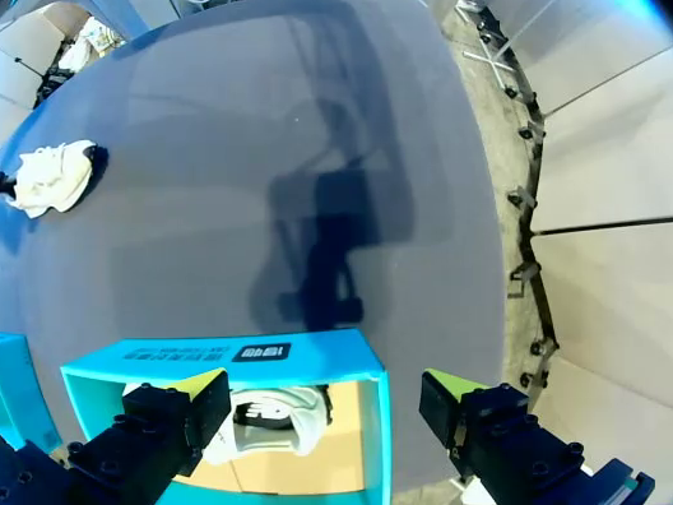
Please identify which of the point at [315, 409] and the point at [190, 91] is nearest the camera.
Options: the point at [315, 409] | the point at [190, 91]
the point at [315, 409]
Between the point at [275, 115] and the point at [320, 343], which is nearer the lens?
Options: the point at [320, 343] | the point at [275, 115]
the point at [320, 343]
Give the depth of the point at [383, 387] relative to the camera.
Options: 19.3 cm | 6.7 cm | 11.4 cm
19.3 cm
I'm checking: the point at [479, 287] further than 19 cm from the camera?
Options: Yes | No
Yes
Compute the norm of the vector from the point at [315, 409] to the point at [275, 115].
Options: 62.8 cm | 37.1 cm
37.1 cm
